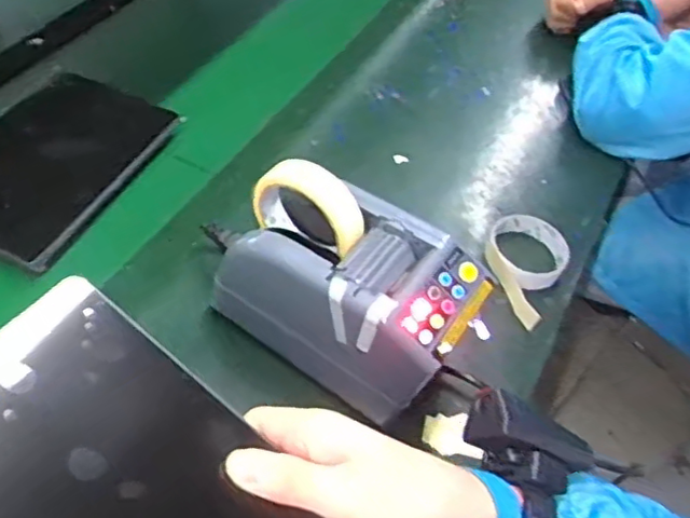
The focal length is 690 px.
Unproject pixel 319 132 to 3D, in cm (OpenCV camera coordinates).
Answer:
(-3.1, -15.2, 83.2)

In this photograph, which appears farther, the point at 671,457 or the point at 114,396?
the point at 671,457

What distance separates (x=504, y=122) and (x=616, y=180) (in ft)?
0.562

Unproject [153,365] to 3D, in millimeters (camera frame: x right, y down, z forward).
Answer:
(-94, 52, 337)

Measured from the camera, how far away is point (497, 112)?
2.931 ft

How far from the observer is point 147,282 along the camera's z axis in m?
0.649

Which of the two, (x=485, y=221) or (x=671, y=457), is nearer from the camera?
(x=485, y=221)

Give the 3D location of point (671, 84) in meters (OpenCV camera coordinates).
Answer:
(0.356, -0.191, 0.777)

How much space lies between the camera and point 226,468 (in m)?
0.323

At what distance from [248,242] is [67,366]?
25.0cm

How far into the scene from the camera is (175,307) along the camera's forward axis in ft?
2.089

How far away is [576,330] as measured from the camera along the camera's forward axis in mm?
1536

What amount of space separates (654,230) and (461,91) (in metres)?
0.319

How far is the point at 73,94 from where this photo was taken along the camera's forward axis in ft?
2.434

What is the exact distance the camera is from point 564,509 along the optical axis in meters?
0.380

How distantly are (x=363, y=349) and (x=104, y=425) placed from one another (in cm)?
24.7

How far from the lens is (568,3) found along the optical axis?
968mm

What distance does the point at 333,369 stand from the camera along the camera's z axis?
0.571 metres

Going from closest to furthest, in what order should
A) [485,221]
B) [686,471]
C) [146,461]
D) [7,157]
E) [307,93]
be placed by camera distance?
[146,461] < [7,157] < [485,221] < [307,93] < [686,471]

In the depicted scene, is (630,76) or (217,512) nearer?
(217,512)

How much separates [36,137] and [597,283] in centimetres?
80.3

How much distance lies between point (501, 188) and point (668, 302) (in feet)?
1.238

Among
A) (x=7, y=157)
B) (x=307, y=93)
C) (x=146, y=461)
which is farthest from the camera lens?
(x=307, y=93)
